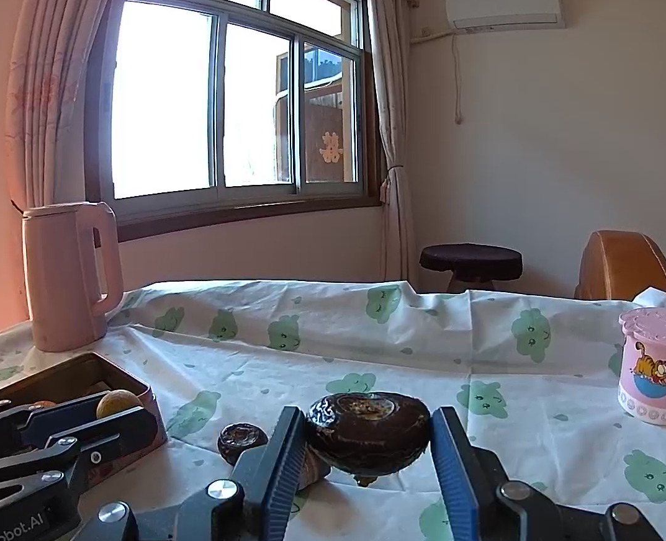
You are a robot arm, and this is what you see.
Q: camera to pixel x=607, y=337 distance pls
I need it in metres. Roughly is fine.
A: 0.34 m
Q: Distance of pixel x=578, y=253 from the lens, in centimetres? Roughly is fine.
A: 202 cm
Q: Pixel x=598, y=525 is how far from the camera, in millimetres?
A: 52 mm
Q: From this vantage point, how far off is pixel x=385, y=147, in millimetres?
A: 2351 mm
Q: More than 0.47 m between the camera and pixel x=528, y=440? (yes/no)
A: no
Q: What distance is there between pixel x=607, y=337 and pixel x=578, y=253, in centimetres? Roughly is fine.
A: 209 cm
